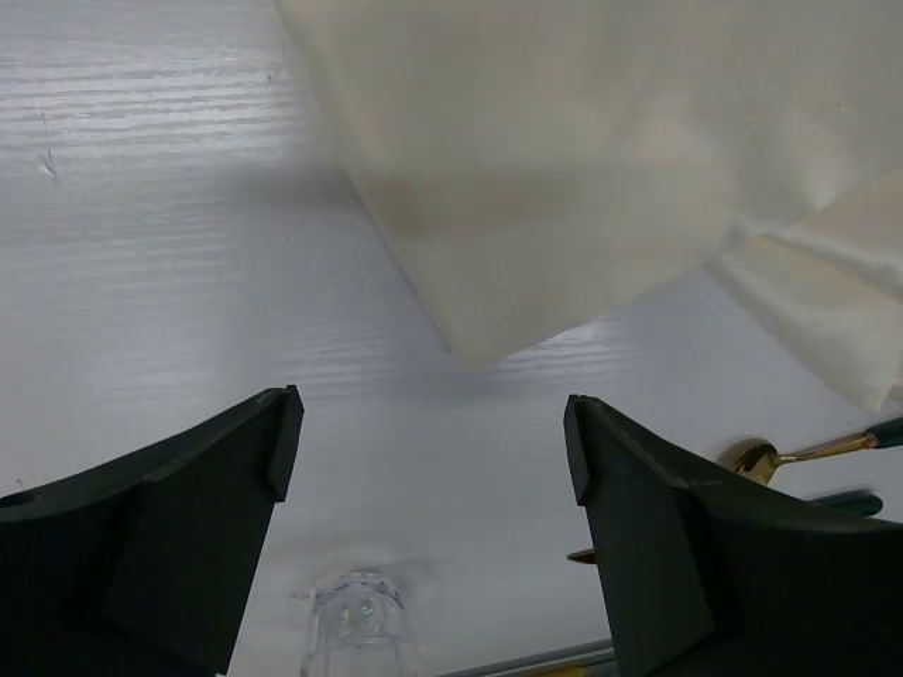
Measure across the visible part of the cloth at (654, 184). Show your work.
True span ~ 19.5 cm
Edge pixels: (356, 184), (862, 184)
Span in the image = 862 - 356 = 506 px
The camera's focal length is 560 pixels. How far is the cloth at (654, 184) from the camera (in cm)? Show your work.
Depth = focal length * true span / span in the image = 560 * 19.5 / 506 = 21.6 cm
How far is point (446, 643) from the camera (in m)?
0.31
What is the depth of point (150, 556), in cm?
8.4
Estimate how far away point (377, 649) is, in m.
0.25
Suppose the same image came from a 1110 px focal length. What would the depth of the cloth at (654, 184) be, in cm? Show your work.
Depth = focal length * true span / span in the image = 1110 * 19.5 / 506 = 42.8 cm
